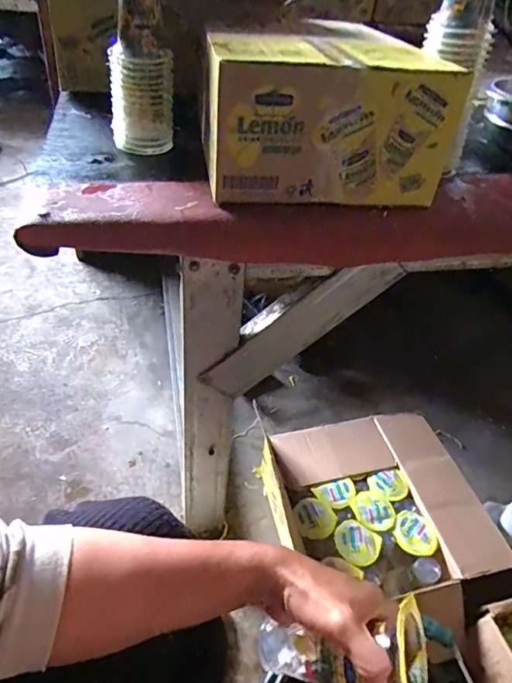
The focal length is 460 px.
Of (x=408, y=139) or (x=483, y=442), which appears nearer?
(x=408, y=139)

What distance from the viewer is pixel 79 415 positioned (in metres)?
1.073

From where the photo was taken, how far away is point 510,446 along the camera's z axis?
1070mm

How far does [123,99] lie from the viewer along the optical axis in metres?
0.520

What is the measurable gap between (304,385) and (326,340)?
12.7cm

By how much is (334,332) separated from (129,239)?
31.53 inches

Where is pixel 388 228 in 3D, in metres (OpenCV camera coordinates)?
(0.147, -0.127, 0.516)

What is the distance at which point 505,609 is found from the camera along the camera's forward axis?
0.766 meters

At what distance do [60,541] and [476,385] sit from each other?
1.012 meters

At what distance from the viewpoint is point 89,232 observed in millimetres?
424

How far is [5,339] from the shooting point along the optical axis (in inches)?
47.80

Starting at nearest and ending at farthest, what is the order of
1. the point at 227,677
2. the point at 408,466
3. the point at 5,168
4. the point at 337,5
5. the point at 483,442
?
the point at 227,677 < the point at 408,466 < the point at 483,442 < the point at 337,5 < the point at 5,168

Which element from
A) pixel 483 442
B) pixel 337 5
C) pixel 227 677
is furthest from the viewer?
pixel 337 5

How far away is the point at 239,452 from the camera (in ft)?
3.401

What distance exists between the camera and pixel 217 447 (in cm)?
73.6

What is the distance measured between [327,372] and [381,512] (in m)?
0.431

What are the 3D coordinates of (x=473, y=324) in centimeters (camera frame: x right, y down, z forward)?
(50.2, -4.0, 108.4)

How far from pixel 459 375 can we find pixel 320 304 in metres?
0.673

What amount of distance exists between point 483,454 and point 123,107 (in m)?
1.034

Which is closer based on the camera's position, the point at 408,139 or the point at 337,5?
the point at 408,139

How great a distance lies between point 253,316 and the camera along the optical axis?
615mm

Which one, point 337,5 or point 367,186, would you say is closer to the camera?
point 367,186

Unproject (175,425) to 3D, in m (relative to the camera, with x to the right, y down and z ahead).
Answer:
(-0.185, 0.192, 1.066)
